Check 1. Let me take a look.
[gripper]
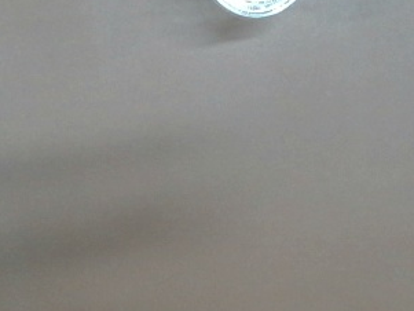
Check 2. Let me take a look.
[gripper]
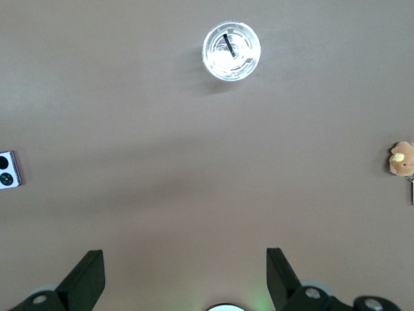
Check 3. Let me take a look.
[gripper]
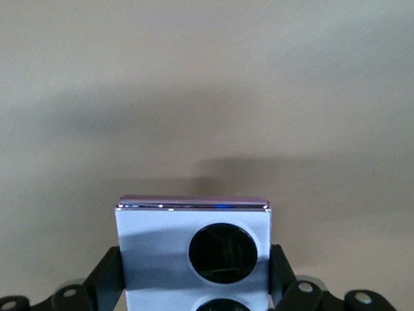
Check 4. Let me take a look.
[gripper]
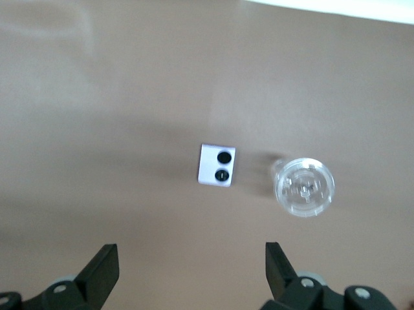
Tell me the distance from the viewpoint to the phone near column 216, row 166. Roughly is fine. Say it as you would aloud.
Five hundred sixty-three millimetres

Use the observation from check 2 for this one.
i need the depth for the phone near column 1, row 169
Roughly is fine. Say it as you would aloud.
Six hundred twenty-eight millimetres

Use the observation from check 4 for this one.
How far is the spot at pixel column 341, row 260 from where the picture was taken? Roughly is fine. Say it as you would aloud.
Five hundred seventy-eight millimetres

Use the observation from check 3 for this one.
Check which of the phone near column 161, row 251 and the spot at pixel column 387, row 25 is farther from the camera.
The spot at pixel column 387, row 25

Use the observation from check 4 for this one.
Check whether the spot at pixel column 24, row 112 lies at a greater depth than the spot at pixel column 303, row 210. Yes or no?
Yes

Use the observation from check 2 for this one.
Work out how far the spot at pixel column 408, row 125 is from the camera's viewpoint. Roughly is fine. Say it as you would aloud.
Six hundred thirty-two millimetres

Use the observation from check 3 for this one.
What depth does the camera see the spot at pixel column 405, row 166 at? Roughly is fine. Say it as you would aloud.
One hundred eighty-six millimetres

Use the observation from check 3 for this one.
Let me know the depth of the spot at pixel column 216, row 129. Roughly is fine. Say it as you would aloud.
One hundred eighty-nine millimetres

